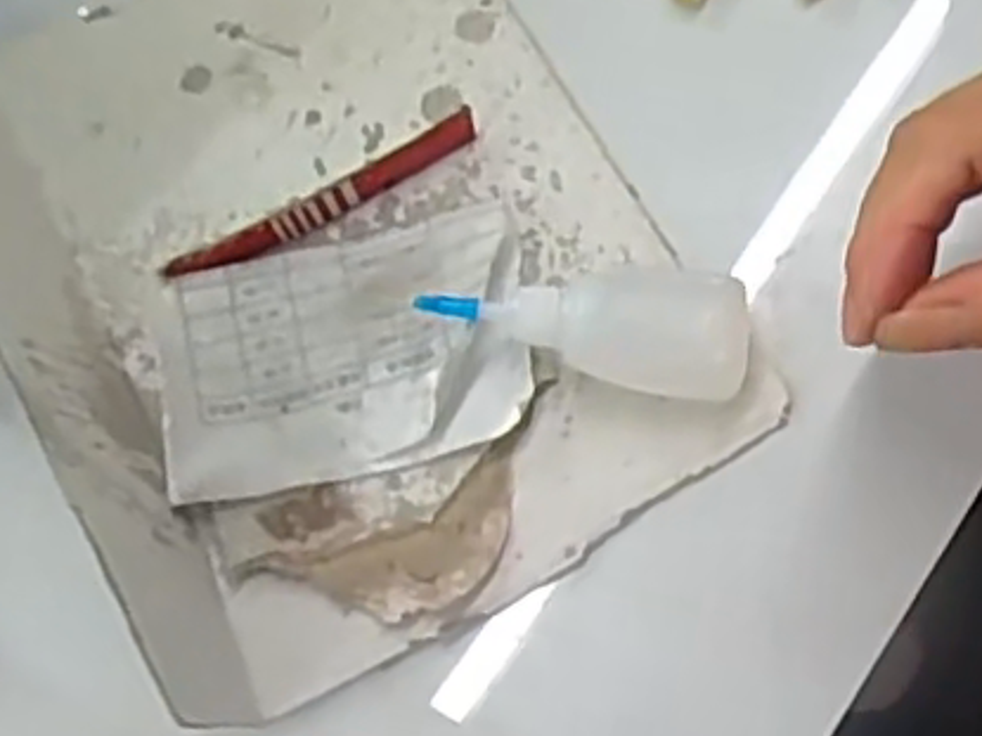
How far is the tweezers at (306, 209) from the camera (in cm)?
38.9
